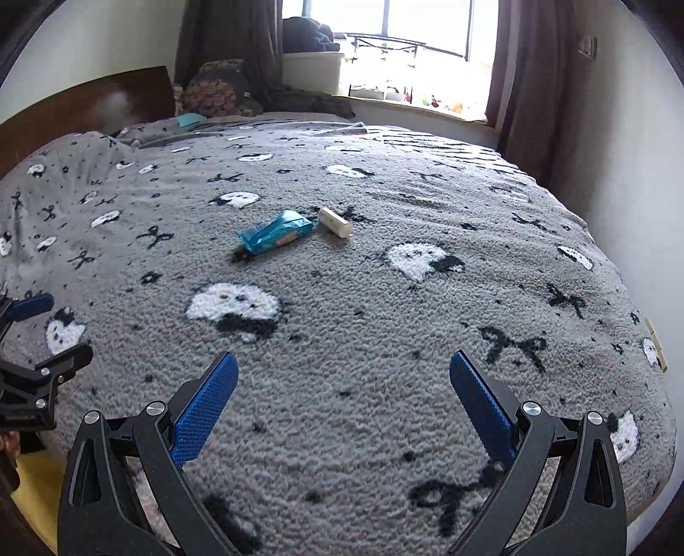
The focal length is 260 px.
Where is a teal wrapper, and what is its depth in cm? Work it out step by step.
Position in the image: (276, 236)
Edge pixels: (240, 245), (307, 218)
Span in the image = √((307 - 240)² + (245 - 218)²) = 72 px
Physical span ≈ 8.9 cm
Distance = focal length × physical span / span in the image = 260 × 8.9 / 72 = 32.1 cm
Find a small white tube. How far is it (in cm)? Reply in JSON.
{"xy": [334, 223], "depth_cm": 32.1}
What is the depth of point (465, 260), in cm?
30.5
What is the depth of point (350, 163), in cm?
54.5
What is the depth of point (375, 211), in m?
0.38
